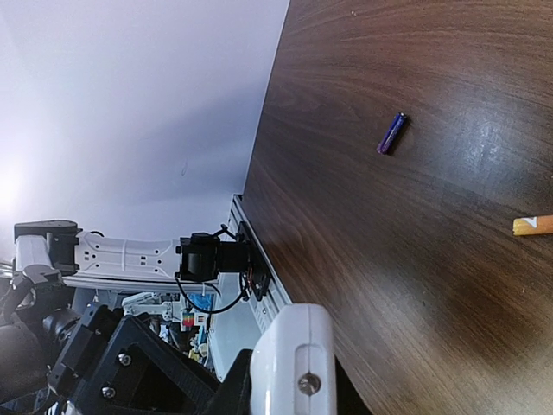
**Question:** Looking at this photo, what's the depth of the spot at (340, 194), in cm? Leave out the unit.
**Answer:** 33.3

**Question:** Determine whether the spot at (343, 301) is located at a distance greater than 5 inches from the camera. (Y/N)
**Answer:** Y.

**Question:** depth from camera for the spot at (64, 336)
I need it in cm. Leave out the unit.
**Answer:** 16.0

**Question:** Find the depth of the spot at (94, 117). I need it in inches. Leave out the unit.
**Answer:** 21.6

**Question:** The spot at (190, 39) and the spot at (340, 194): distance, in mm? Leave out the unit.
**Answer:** 494

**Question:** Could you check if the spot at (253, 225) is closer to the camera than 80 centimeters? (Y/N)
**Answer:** Y.

